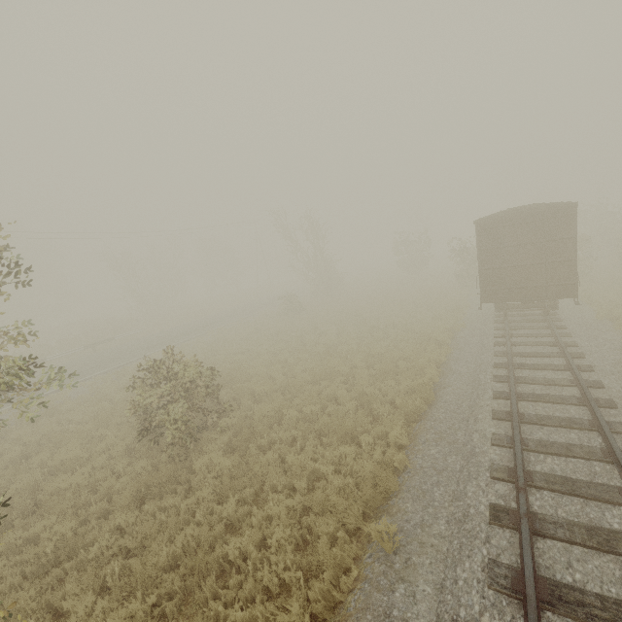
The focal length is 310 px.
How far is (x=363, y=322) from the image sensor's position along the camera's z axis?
1916 cm

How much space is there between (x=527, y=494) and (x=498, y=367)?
18.0ft

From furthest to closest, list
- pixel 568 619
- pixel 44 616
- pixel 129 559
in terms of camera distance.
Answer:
pixel 129 559
pixel 44 616
pixel 568 619

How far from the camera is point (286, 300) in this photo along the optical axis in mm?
26812

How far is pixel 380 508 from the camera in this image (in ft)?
20.4

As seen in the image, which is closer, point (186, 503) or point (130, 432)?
point (186, 503)

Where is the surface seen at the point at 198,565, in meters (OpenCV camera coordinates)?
(-2.13, 4.82, 5.90)

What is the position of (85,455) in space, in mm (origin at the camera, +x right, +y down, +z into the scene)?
(-7101, 4535, 9773)

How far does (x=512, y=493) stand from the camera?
18.0 feet

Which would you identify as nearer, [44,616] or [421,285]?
[44,616]

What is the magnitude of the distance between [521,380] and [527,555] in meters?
5.89

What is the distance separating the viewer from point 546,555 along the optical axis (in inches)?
173

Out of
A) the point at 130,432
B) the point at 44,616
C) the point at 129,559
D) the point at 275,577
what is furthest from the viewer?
the point at 130,432

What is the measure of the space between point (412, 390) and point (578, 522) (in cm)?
594

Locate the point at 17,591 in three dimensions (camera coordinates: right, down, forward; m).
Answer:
(-5.66, 5.40, 5.98)

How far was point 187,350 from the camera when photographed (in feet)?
69.1

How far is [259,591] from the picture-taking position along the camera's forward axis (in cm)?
493

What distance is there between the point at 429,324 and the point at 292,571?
14.1 meters

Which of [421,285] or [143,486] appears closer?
[143,486]

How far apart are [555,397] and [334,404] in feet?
19.8

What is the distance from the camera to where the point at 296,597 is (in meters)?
4.96

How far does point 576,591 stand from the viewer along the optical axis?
12.7 ft
